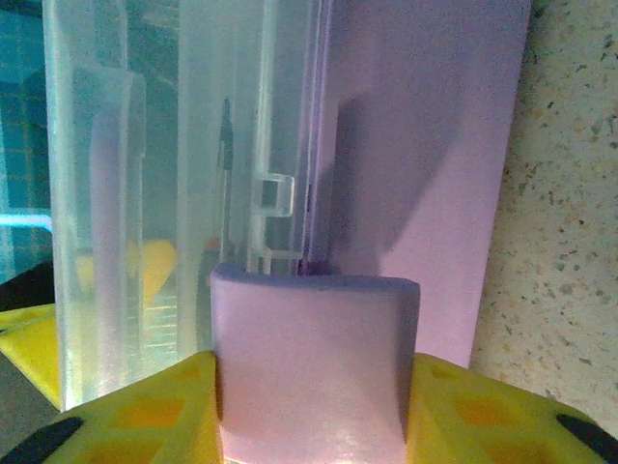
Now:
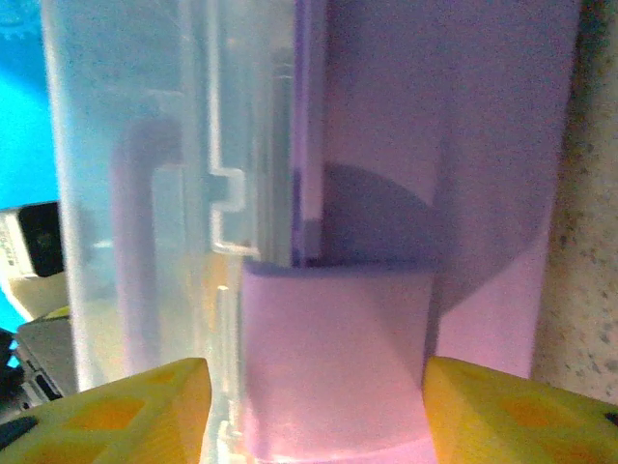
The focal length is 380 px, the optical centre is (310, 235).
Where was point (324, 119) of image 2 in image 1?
moved
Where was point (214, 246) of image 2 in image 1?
moved
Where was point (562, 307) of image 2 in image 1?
[519, 246]
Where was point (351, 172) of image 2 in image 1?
moved
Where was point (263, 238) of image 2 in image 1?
moved
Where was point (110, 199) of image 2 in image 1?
moved
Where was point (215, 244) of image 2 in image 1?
moved
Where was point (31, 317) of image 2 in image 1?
out of view
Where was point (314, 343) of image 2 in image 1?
moved
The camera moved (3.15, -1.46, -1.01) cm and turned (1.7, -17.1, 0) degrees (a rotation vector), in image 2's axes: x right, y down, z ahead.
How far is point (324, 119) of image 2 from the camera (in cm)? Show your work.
Match in image 1: it moved, so can't triangulate
Depth ≈ 8.1 cm
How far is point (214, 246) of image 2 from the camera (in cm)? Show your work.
Match in image 1: it moved, so can't triangulate
Depth ≈ 10.4 cm
